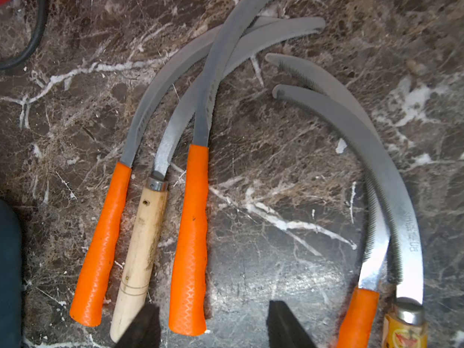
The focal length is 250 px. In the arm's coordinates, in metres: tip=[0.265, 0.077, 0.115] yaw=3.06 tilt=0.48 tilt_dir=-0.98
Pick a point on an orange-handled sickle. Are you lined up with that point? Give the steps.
Orange-handled sickle: pixel (92, 285)
Spot straight below the gripper: (258, 230)
Gap right in the picture ≈ -0.146 m
Gap up in the picture ≈ -0.058 m
Picture right, in the arm's axes = (cos(yaw), sin(yaw)) = (cos(3.06), sin(3.06)) = (-0.997, 0.082)
Picture up, in the arm's axes = (-sin(yaw), cos(yaw)) = (-0.082, -0.997)
Move = gap right · picture right + gap up · picture up = -0.146 · (-0.997, 0.082) + (-0.058) · (-0.082, -0.997) = (0.150, 0.046) m
Goal = tip + move = (0.265, 0.077) + (0.150, 0.046) = (0.415, 0.123) m
Distance to move = √(0.150² + 0.046²) = 0.157 m
Lined up (within 0.02 m)? 0.157 ≥ 0.02, so no
